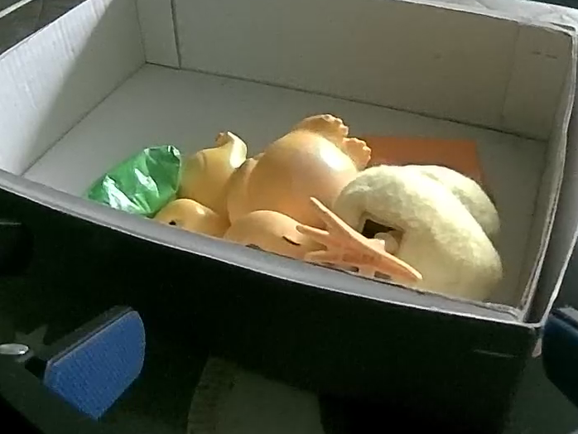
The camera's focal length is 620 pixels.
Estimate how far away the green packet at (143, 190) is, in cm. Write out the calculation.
True size ≈ 2.5 cm
Opposite edges: (123, 161), (158, 210)
Size in pixels = √((158 - 123)² + (210 - 161)²) = 60 px
Depth = focal length · true size / size in pixels = 620 · 2.5 / 60 = 25.8 cm
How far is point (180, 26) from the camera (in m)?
0.388
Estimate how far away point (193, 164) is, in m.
0.264
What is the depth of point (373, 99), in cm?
36.6
